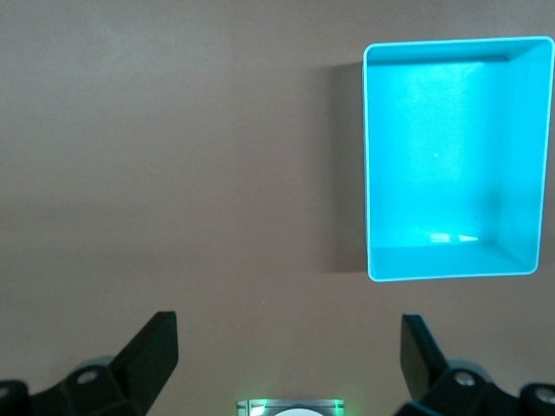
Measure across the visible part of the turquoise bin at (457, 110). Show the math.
True size ≈ 25.0 cm
Edges: (365, 160), (545, 157)
Size in the image = √((545 − 365)² + (160 − 157)²) = 180 px
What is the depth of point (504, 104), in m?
0.59
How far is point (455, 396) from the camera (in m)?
0.10
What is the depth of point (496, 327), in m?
0.67
